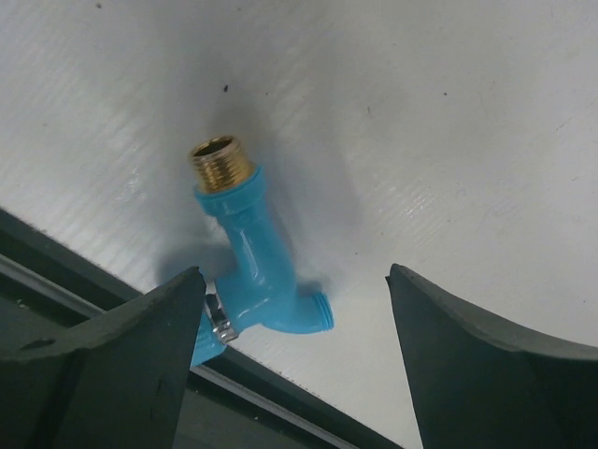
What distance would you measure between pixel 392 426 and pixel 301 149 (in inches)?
9.03

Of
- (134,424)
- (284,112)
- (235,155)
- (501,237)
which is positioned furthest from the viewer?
(501,237)

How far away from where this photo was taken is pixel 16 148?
0.13 metres

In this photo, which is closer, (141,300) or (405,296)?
(141,300)

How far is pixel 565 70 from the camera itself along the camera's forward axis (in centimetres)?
15.3

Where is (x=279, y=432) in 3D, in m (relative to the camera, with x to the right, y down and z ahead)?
(-0.014, 0.139, 0.248)

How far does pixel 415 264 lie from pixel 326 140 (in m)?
0.09

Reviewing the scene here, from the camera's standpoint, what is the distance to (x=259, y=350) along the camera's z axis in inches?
8.21

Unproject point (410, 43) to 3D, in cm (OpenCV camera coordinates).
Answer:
(4.2, -7.0, 13.8)

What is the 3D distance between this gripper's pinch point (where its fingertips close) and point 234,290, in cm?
2.8

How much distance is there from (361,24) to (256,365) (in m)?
0.18

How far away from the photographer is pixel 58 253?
0.16 metres

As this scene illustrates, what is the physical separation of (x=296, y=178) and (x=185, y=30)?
0.07 metres

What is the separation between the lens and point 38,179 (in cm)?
14.1

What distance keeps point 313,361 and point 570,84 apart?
0.626 ft

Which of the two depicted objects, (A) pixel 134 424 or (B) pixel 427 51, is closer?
(A) pixel 134 424

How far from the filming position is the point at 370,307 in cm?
20.5

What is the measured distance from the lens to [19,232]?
15.0 cm

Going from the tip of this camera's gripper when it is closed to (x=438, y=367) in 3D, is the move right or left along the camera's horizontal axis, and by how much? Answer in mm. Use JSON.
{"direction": "right", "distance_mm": 38}

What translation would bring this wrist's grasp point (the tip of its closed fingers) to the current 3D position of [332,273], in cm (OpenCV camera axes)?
(1.8, 0.5, 3.9)

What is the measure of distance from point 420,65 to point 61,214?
157mm

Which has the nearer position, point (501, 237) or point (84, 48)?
point (84, 48)

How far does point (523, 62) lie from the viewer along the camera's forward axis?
0.487 feet

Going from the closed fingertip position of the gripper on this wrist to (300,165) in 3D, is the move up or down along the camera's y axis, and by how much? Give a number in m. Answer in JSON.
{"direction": "up", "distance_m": 0.045}

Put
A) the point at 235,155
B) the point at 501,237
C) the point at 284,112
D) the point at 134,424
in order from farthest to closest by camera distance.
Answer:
the point at 501,237
the point at 284,112
the point at 235,155
the point at 134,424

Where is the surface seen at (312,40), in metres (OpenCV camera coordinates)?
(0.005, -0.068, 0.132)

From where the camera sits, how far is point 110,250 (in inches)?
6.34
